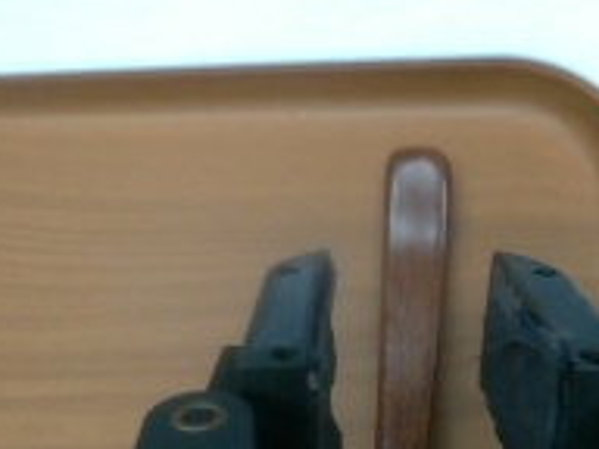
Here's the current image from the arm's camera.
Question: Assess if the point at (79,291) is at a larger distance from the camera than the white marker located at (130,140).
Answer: I don't see the white marker anywhere in the frame.

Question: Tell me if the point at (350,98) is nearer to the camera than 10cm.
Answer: no

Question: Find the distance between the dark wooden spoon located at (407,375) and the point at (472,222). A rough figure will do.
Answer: approx. 4cm

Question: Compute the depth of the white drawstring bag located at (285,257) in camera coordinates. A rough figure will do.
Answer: I can't see the white drawstring bag here.

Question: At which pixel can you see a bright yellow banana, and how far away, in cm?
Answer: I can't answer that: there isn't a bright yellow banana in the photo.

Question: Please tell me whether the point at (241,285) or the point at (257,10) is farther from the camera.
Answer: the point at (257,10)

